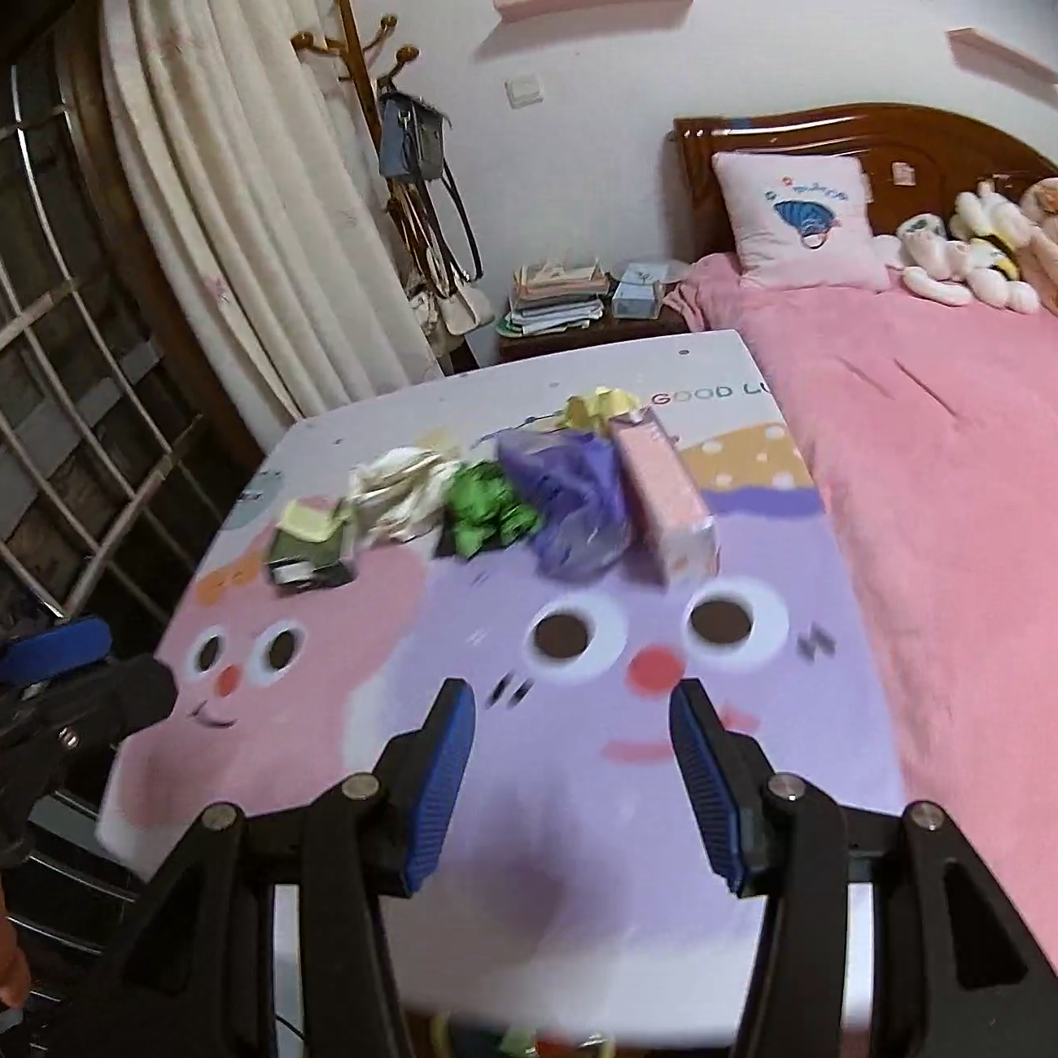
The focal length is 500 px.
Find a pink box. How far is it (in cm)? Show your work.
Location: (675, 519)
Edge pixels: (635, 507), (696, 487)
Size in the image = sqrt((696 - 635)^2 + (507 - 487)^2) = 64 px
True size ≈ 4.0 cm
Depth = focal length * true size / size in the image = 500 * 4.0 / 64 = 31.2 cm
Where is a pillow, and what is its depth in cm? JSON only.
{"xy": [797, 211], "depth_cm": 82.4}
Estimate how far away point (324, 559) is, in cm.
39.0
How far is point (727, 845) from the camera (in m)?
0.070
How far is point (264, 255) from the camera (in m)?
0.545
